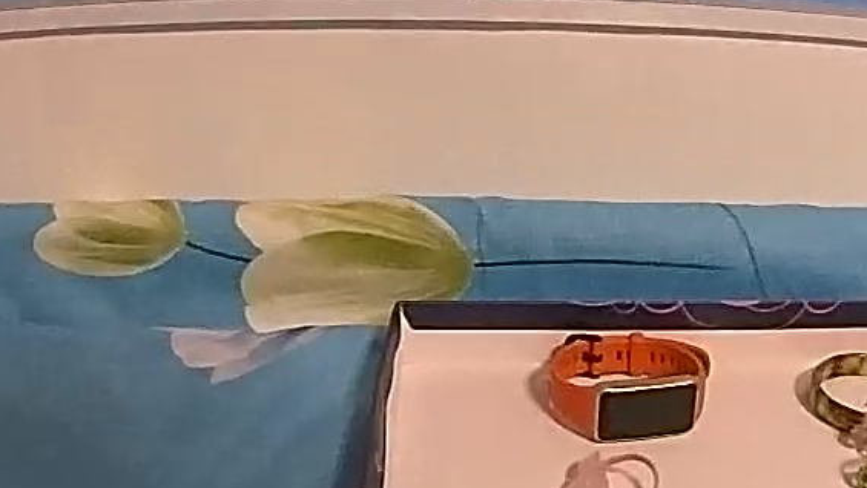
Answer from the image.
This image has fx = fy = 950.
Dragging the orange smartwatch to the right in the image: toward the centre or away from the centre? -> Away from the centre.
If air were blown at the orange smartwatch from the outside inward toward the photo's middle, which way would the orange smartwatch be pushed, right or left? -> Left.
